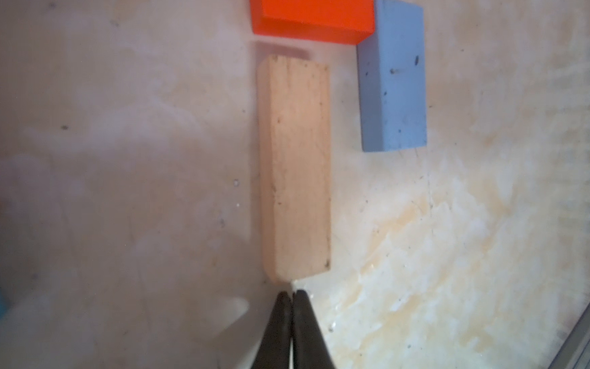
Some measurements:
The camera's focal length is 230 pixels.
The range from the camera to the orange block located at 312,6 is 80 mm.
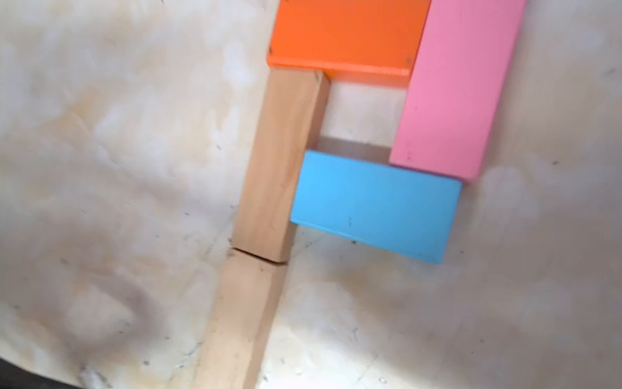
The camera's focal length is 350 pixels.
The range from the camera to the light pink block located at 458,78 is 133 mm.
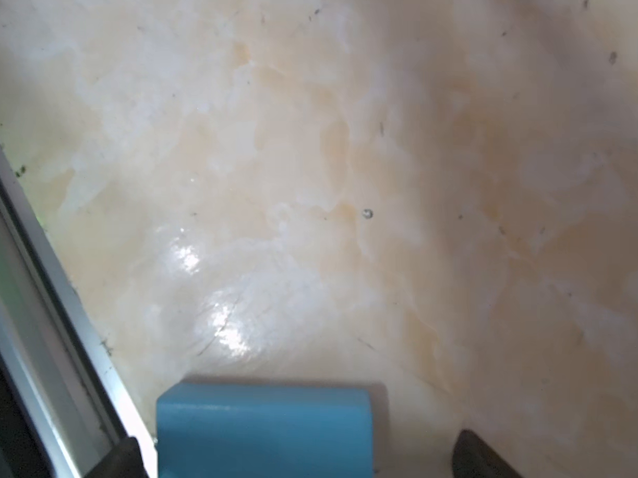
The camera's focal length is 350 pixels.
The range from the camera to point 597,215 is 101 mm.
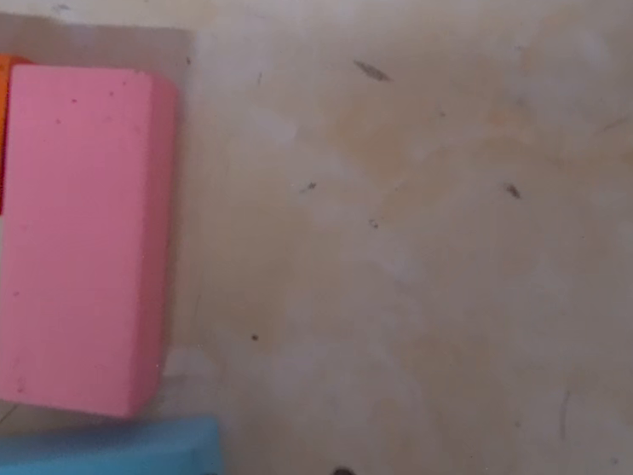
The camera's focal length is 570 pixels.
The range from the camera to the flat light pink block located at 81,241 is 105 mm.
